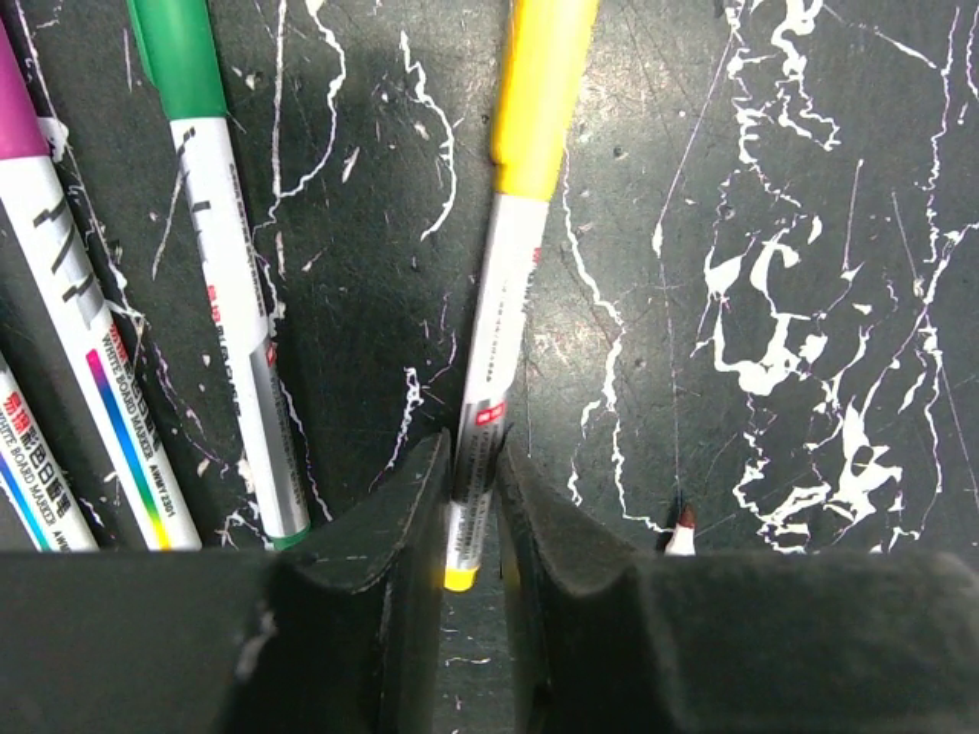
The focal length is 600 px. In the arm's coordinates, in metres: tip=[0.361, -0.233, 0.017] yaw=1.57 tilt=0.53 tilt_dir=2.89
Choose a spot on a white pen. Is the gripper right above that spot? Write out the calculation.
White pen: at (32, 194)
Where the gripper would land: (471, 447)
Error right in the picture ≈ -0.083 m
Error up in the picture ≈ 0.062 m
Picture right, in the arm's axes = (cos(yaw), sin(yaw)) = (cos(1.57), sin(1.57)) = (0.001, 1.000)
Picture up, in the arm's axes = (-sin(yaw), cos(yaw)) = (-1.000, 0.001)
Move = error right * picture right + error up * picture up = -0.083 * (0.001, 1.000) + 0.062 * (-1.000, 0.001) = (-0.062, -0.083) m
Goal = tip + move = (0.361, -0.233) + (-0.062, -0.083) = (0.299, -0.316) m
Distance to move = sqrt((-0.062)^2 + (-0.083)^2) = 0.104 m
Lined up (within 0.02 m)? 0.104 >= 0.02, so no
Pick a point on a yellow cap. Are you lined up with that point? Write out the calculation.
Yellow cap: at (548, 29)
Where the gripper would land: (471, 447)
Error right in the picture ≈ 0.013 m
Error up in the picture ≈ 0.090 m
Picture right, in the arm's axes = (cos(yaw), sin(yaw)) = (cos(1.57), sin(1.57)) = (0.001, 1.000)
Picture up, in the arm's axes = (-sin(yaw), cos(yaw)) = (-1.000, 0.001)
Move = error right * picture right + error up * picture up = 0.013 * (0.001, 1.000) + 0.090 * (-1.000, 0.001) = (-0.090, 0.013) m
Goal = tip + move = (0.361, -0.233) + (-0.090, 0.013) = (0.271, -0.220) m
Distance to move = sqrt((-0.090)^2 + 0.013^2) = 0.091 m
Lined up (within 0.02 m)? 0.091 >= 0.02, so no
